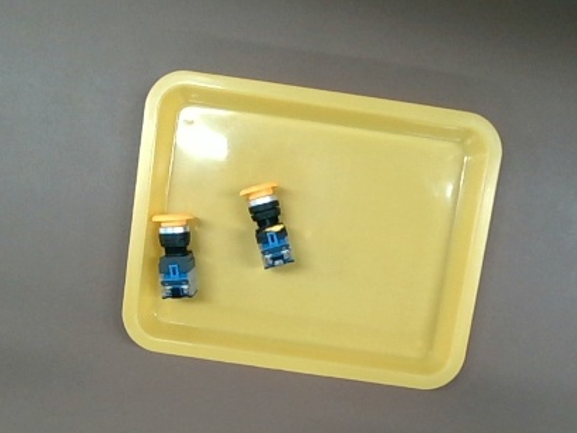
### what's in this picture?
two small push-button-like parts with orange caps and black and blue bodies are lying in a yellow tray on a plain grayish-brown surface.

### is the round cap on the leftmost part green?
no, that cap is orange.

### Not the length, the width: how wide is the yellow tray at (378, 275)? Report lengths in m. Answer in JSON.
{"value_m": 0.337}

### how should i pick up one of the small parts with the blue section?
grip it gently around the middle

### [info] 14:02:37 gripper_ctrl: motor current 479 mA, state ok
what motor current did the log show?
479 mA

